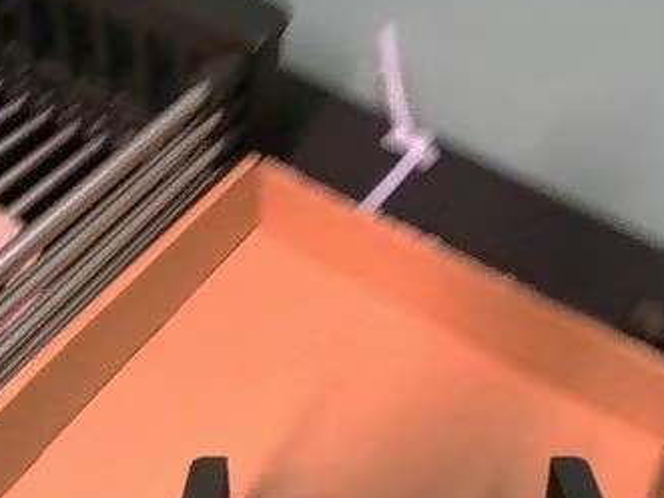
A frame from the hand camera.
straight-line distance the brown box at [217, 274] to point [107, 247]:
0.06 m
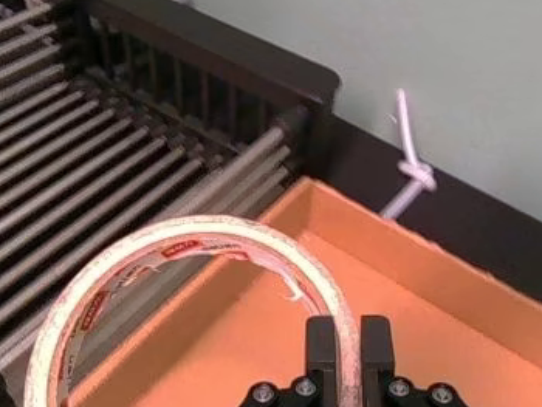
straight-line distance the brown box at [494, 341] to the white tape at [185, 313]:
0.16 m
